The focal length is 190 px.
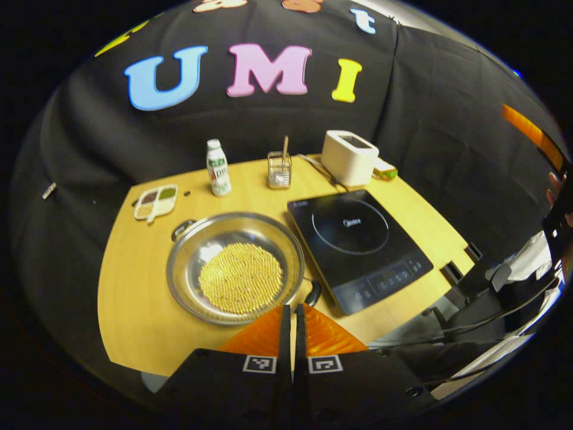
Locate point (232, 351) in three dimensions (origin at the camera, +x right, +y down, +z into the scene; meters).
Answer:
(-0.029, 0.081, 0.073)

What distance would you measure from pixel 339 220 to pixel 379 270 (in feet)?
0.563

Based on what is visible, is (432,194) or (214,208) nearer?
(214,208)

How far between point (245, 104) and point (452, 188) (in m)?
1.359

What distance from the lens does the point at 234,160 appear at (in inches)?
32.50

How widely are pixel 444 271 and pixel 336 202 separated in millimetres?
379

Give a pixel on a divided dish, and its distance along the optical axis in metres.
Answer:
(154, 201), 0.543 metres

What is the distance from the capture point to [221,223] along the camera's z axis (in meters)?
0.408

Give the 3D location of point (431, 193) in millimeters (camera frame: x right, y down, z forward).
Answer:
(1037, -186, 1081)

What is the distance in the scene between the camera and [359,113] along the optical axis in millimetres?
860

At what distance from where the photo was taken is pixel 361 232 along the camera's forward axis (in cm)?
42.1

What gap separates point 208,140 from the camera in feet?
2.299

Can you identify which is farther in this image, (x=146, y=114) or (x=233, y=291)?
(x=146, y=114)

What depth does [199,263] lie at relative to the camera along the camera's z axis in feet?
1.227

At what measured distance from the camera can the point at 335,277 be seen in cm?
33.5

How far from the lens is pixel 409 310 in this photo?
0.302 metres

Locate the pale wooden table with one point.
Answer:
(133, 310)

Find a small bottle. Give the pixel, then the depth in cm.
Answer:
(216,168), 52.7 cm

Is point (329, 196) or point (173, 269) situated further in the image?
point (329, 196)

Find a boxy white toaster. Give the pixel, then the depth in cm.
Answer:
(349, 156), 57.9 cm

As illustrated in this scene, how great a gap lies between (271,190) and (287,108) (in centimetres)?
45.4

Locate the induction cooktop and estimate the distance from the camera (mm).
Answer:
[359, 245], 394 mm

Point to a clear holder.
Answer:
(279, 169)
